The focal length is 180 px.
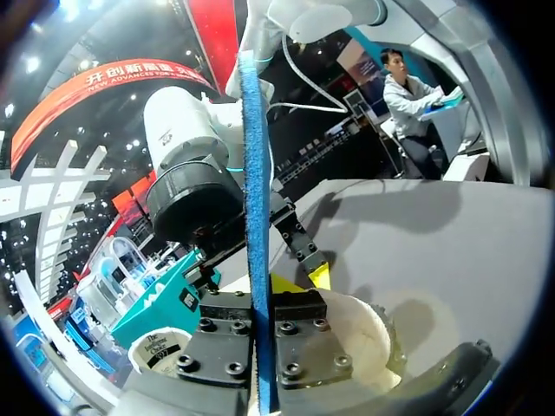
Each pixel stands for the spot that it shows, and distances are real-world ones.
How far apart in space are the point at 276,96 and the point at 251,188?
2.607m

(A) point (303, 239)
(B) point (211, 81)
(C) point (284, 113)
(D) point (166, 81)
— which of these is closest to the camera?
(A) point (303, 239)

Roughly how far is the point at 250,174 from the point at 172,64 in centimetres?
537.8

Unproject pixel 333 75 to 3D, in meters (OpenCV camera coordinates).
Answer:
(1.104, -2.350, 2.518)

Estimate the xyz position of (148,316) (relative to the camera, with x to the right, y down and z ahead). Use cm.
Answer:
(-26.6, 23.7, 27.9)

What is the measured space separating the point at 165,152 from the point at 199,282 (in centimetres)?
14.2

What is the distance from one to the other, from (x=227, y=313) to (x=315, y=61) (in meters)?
3.617

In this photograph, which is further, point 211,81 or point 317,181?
point 211,81

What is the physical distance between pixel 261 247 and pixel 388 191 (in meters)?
0.415

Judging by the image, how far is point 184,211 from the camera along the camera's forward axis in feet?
0.378

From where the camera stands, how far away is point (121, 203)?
4.820m

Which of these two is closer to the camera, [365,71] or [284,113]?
[284,113]

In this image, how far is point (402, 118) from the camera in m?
0.988

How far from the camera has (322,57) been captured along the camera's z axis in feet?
8.032

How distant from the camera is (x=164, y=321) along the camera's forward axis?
28.6 cm

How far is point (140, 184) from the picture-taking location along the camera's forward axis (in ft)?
16.911

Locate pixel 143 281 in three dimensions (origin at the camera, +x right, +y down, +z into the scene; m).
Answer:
(-3.628, 2.091, 3.973)

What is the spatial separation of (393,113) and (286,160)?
4.930ft

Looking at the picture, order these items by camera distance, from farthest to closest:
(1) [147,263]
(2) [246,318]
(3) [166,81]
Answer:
(1) [147,263] > (3) [166,81] > (2) [246,318]

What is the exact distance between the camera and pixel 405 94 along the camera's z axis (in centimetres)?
84.7

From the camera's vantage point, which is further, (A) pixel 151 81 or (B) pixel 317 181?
(A) pixel 151 81

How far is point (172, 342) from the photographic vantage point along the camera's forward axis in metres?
0.103

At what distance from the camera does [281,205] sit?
0.518 ft
